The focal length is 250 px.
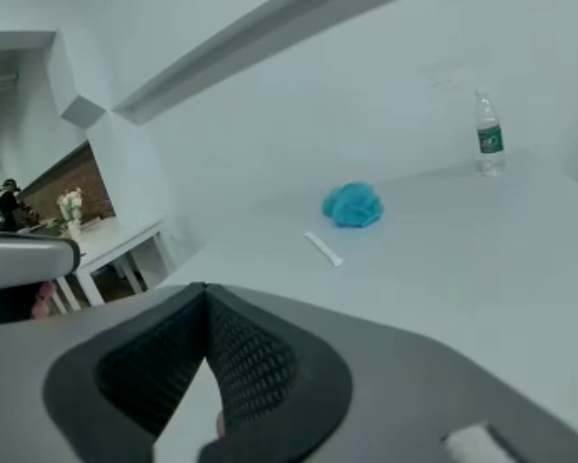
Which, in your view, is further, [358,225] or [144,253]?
[144,253]

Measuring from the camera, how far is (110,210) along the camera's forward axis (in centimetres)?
193.4

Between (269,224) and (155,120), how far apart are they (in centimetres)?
101.3

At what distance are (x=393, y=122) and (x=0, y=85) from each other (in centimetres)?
415.0

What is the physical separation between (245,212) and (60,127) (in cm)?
211.4

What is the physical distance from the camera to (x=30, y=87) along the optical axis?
57.81 inches

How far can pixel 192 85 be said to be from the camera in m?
1.052

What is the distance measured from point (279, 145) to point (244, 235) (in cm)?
48.1

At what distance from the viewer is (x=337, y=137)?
978mm

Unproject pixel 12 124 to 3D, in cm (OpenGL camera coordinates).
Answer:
(-391.9, 134.5, -197.8)

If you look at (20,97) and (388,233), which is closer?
(388,233)

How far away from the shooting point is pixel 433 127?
85.0 cm

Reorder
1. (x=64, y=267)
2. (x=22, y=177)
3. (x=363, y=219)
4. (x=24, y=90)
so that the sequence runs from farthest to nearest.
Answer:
(x=22, y=177) → (x=24, y=90) → (x=363, y=219) → (x=64, y=267)

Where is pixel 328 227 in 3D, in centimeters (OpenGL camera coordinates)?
(10.8, 1.0, -71.2)

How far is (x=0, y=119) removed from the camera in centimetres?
212.7

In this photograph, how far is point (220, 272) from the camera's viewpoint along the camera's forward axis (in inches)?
25.13

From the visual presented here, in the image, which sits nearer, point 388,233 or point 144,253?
point 388,233

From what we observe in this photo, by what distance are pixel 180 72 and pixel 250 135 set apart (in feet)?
1.656

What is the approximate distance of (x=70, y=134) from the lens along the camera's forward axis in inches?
60.11

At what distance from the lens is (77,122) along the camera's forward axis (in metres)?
1.182

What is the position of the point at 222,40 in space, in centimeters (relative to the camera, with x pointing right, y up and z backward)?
(-24.1, 80.1, -84.4)

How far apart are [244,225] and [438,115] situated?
0.793 m

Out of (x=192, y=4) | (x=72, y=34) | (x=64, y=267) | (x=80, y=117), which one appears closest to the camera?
(x=64, y=267)
